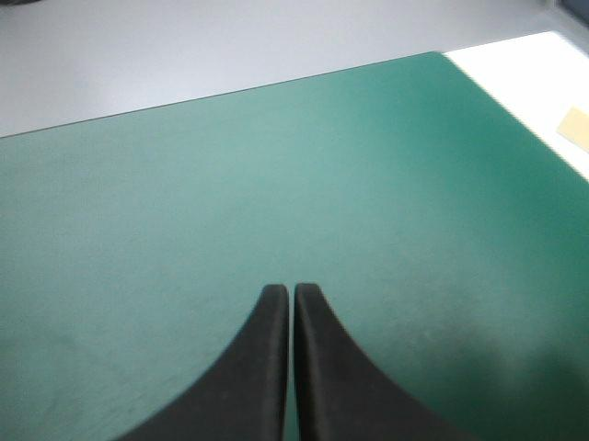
(1) Can you see whether point x=99, y=336 or point x=441, y=155 is farther from the camera?
Solution: Point x=441, y=155
(2) Can you see whether point x=55, y=181 or point x=386, y=108 is farther from the camera?
Solution: Point x=386, y=108
(3) Can you see whether point x=522, y=147 or point x=566, y=289 is farther from the camera?
Solution: Point x=522, y=147
